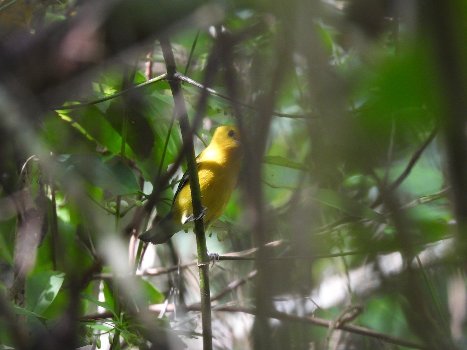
How much distance separates the camera from the out-of-focus leaf near x=99, y=173?
Answer: 525 mm
From the camera, how far is the sunlit leaf near x=43, y=289?
Answer: 543 mm
Quick check: how far is the prothonotary warbler near x=210, y=186 from the sunlit leaf near x=43, y=289?
Answer: 176 mm
Of the prothonotary warbler and point x=41, y=77, which sits deeper in the scene?
Answer: The prothonotary warbler
closer one? point x=85, y=42 / point x=416, y=186
Answer: Point x=85, y=42
